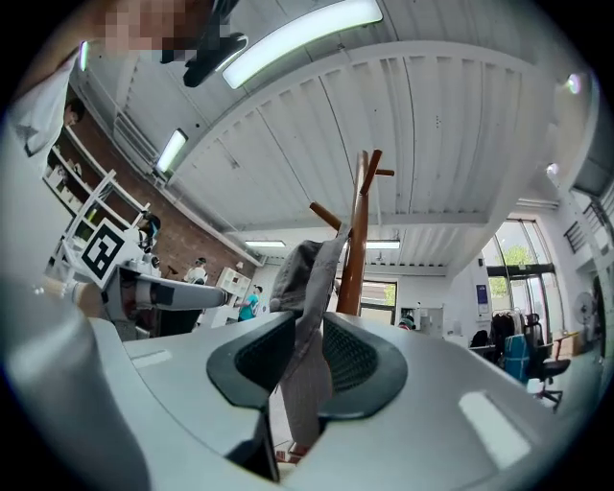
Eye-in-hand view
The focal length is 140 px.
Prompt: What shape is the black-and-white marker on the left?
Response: Square

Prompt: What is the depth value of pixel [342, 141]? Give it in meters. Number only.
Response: 1.36

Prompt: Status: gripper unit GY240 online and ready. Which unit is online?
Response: GY240

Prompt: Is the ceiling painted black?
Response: No, it's white.

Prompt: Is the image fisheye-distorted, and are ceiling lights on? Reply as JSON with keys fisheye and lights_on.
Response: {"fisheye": true, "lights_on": true}

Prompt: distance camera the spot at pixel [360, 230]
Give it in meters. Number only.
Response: 0.24

